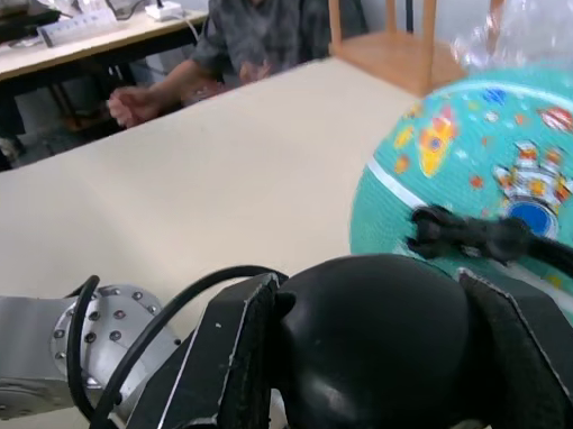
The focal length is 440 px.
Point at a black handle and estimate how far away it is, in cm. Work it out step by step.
Position in the image: (374, 363)
Edges: (278, 365), (483, 365)
Size in pixels = 483 − 278 = 205 px
Physical size ≈ 3.7 cm
Distance = focal length × physical size / size in pixels = 440 × 3.7 / 205 = 7.9 cm
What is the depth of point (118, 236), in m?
0.453
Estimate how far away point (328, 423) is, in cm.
7.1
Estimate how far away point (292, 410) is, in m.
0.076
